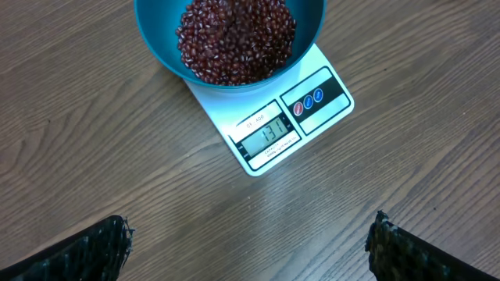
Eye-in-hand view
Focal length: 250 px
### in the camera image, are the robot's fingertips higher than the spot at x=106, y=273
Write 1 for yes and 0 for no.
1.

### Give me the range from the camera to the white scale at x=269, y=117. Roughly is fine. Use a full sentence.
The camera is separated from the white scale by 11 in.

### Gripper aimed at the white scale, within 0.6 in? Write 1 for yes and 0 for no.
0

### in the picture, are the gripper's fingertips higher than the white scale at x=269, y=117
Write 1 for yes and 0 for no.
0.

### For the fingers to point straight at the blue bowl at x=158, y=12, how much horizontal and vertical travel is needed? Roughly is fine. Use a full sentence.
The horizontal and vertical correction to target the blue bowl is 4 in to the left and 3 in up.

